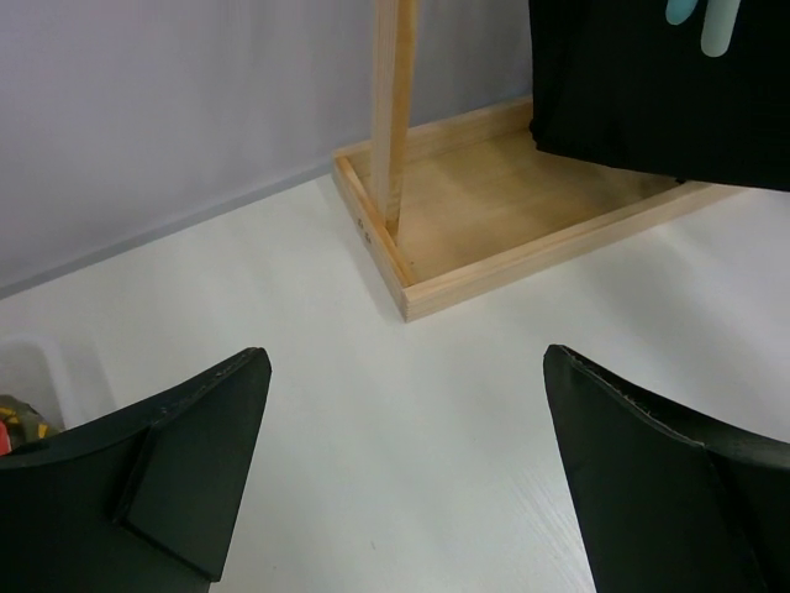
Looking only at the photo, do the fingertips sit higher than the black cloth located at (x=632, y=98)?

No.

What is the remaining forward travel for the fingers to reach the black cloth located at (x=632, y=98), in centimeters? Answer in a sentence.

Counting only the direction the gripper points, the black cloth located at (x=632, y=98) is ahead of the jaw tips by 36.9 cm.

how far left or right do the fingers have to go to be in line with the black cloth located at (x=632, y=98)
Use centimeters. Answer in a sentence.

Seen from the wrist camera, the black cloth located at (x=632, y=98) is offset from the fingertips by 22.1 cm to the right.

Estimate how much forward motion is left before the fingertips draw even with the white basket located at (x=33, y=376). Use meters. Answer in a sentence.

To be level with the white basket located at (x=33, y=376), the gripper must still advance 0.121 m.

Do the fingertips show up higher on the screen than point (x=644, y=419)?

Yes.

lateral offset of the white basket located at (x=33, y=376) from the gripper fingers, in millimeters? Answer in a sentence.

To be in line with the white basket located at (x=33, y=376), the fingertips should slide 307 mm to the left.

